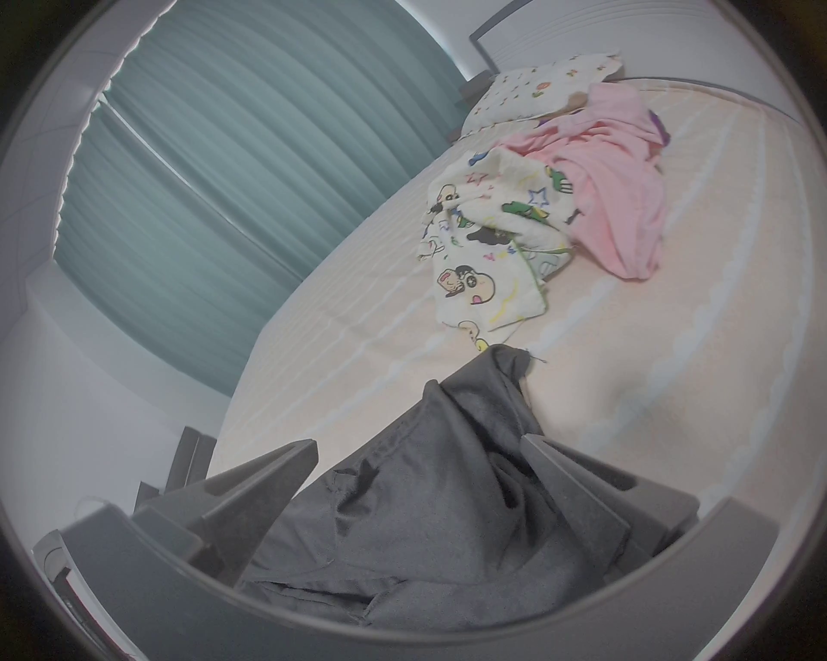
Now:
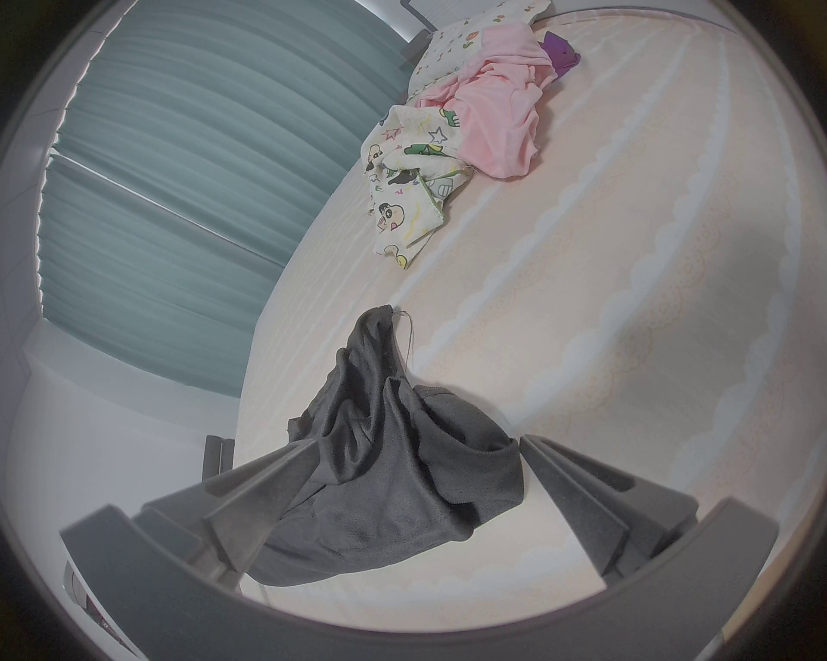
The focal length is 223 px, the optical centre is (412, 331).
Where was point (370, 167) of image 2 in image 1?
[437, 208]
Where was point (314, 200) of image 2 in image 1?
[346, 220]
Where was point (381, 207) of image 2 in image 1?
[460, 268]
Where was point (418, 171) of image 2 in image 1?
[514, 235]
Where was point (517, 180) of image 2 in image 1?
[638, 282]
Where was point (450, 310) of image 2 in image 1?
hidden
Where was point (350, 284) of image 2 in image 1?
[393, 343]
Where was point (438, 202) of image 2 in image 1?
[541, 284]
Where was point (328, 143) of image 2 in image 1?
[371, 165]
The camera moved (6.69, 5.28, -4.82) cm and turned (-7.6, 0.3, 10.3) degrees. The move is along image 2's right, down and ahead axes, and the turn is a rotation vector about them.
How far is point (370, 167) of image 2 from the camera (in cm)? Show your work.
In image 1: (437, 208)
Lens distortion: too large to triangulate
Estimated depth ≈ 29.7 cm
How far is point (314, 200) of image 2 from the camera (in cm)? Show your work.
In image 1: (346, 220)
Lens distortion: too large to triangulate
Estimated depth ≈ 125.5 cm
